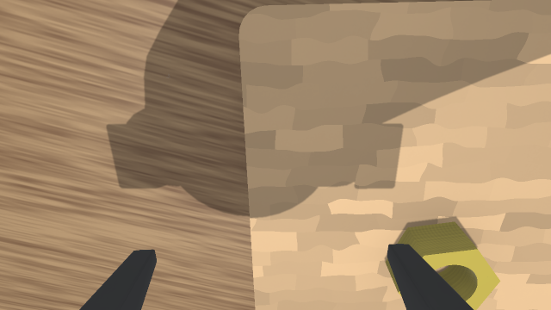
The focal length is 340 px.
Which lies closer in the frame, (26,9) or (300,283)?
(26,9)

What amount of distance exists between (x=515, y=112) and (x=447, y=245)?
6.2cm

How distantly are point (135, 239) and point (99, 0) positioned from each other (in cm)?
10.7

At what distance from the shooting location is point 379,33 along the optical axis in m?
0.13

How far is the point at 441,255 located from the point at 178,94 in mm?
129

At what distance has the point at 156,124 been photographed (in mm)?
146

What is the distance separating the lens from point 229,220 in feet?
0.54

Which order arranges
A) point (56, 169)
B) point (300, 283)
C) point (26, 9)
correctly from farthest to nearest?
1. point (300, 283)
2. point (56, 169)
3. point (26, 9)

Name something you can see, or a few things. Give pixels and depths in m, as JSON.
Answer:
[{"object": "nut", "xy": [452, 251], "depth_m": 0.146}]

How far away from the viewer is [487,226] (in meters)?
0.16

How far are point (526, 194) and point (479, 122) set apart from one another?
45mm

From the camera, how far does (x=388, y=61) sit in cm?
13.4

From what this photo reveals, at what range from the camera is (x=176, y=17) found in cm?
12.9

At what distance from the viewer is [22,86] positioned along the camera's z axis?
0.14 metres

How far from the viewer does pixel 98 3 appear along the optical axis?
12.7 centimetres

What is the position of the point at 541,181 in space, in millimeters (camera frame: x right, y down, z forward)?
(119, 12, 155)

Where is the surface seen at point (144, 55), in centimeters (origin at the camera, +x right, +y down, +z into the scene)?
(-5.1, -3.9, 13.5)

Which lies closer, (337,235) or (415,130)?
(415,130)
